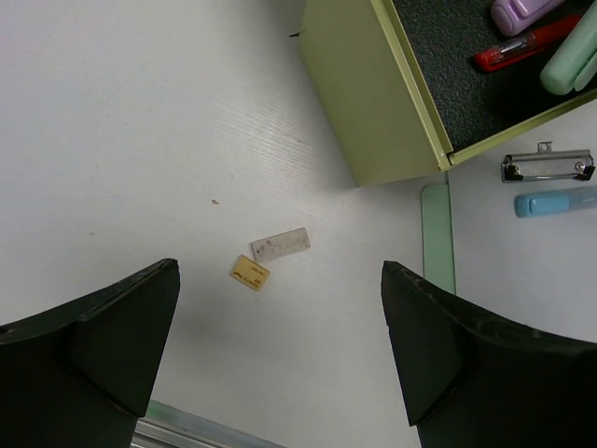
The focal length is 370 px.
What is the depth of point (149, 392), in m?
0.122
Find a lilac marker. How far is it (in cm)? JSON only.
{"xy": [513, 16], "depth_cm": 20.8}
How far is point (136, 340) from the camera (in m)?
0.110
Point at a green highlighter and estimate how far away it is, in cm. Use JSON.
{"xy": [571, 69], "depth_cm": 17.9}
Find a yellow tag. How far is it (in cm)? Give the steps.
Position in the image: (252, 274)
Edge pixels: (236, 265), (264, 282)
Size in the image = sqrt((264 - 236)^2 + (282 - 265)^2) = 33 px
Real size ≈ 3.2 cm
Depth = focal length * real size / size in the image = 370 * 3.2 / 33 = 35.9 cm
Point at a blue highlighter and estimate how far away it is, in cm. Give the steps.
Position in the image: (558, 201)
Edge pixels: (554, 190), (557, 213)
Size in the image = sqrt((557 - 554)^2 + (213 - 190)^2) = 23 px
Real size ≈ 2.4 cm
Depth = focal length * real size / size in the image = 370 * 2.4 / 23 = 38.6 cm
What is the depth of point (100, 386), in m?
0.089
